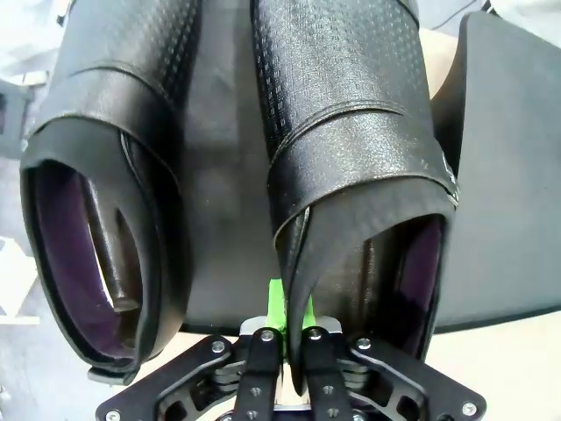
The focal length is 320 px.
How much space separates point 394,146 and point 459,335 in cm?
30.1

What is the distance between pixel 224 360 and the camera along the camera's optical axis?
0.097 metres

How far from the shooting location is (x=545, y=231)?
212mm

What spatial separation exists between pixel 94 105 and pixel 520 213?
0.286 m

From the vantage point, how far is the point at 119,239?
16.4 centimetres

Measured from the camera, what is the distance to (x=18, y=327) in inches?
44.89

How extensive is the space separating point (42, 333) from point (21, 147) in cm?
88.7

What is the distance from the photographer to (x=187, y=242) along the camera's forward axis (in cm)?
16.3

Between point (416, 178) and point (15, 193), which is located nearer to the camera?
point (416, 178)

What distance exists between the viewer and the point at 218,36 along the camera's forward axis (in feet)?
0.541

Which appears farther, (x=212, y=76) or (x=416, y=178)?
(x=212, y=76)

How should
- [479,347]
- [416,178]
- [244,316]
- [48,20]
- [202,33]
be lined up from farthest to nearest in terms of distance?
[48,20] → [479,347] → [244,316] → [202,33] → [416,178]

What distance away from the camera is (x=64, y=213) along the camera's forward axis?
0.451ft

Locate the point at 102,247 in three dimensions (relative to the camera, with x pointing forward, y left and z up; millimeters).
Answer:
(164, 104, -20)

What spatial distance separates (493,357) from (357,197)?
1.198 ft

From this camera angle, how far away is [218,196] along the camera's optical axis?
195 mm

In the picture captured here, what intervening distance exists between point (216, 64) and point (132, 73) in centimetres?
7.4

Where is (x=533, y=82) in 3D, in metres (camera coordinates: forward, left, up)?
(0.172, -0.196, 0.102)

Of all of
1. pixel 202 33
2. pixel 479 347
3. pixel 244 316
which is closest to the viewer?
pixel 202 33

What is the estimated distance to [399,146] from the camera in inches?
3.72

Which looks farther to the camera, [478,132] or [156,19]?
[478,132]

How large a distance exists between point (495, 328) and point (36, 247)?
42.9 centimetres

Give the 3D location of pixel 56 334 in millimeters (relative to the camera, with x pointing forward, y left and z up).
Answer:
(1147, 1056, -568)
